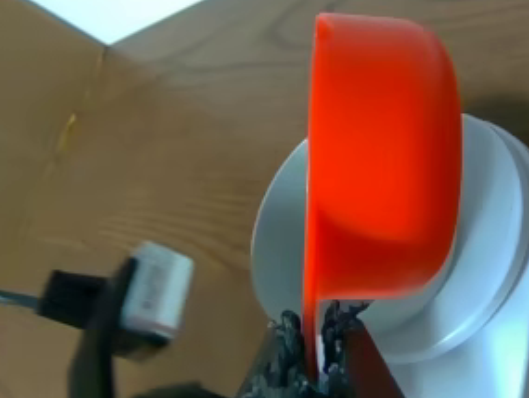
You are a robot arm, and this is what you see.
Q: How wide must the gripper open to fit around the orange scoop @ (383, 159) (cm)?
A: I'd say 2.5 centimeters.
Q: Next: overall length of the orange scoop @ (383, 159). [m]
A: It's about 0.048 meters long.
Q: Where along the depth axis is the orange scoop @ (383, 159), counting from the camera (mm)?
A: That's 91 millimeters.
